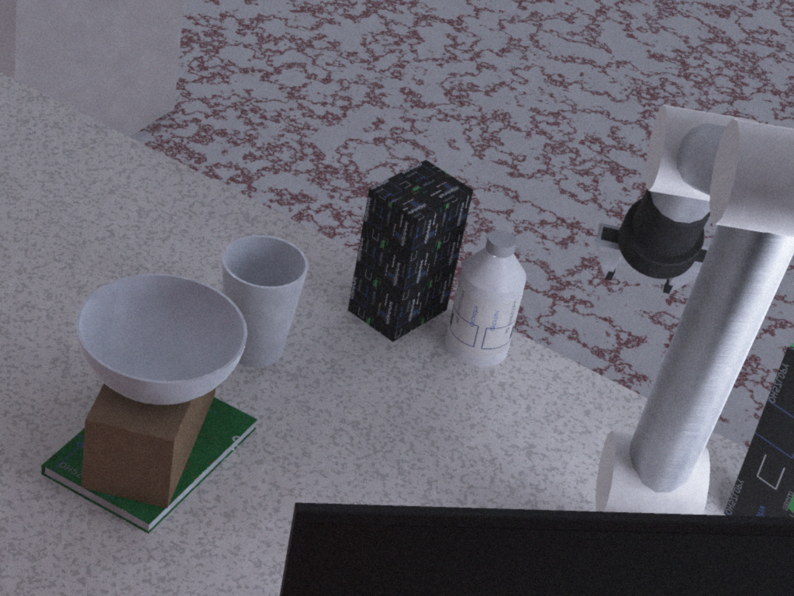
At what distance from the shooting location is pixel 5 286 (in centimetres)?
183.0

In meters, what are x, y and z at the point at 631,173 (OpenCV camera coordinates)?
(0.510, -0.271, 3.784)

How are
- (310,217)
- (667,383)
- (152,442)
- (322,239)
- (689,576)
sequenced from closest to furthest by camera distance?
(689,576) → (667,383) → (152,442) → (322,239) → (310,217)

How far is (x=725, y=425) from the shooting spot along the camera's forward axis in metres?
3.169

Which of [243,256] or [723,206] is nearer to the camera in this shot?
[723,206]

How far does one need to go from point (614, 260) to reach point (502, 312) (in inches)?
5.24

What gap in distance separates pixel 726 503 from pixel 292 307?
18.80 inches

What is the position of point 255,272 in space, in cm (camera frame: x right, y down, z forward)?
(-14.6, -2.7, 179.7)

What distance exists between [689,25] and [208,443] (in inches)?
116.46

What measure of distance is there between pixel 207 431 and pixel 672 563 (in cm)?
72.4

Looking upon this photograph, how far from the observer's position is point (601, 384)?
1.857m

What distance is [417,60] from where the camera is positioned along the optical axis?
401.8cm

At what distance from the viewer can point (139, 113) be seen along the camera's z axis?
11.757ft

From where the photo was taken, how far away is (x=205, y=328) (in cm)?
163.7

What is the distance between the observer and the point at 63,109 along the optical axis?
6.908 ft

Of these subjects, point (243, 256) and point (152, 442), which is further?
point (243, 256)

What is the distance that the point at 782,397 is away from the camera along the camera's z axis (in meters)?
1.621
